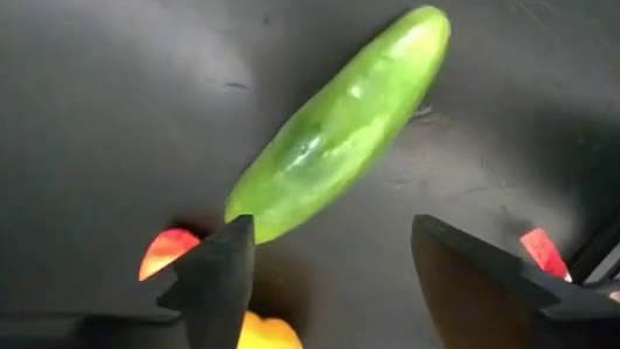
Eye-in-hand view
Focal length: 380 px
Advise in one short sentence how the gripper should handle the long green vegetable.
Grip it gently around the middle so that its skin isn't bruised.
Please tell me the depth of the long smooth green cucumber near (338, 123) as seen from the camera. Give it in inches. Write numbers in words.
seven inches
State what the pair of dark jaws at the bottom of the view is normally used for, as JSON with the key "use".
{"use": "grasping and holding objects"}
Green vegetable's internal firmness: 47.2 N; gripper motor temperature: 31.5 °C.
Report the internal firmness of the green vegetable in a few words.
47.2 N
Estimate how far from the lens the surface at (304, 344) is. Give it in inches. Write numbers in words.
eleven inches
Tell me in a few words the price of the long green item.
Can't tell from the photo.
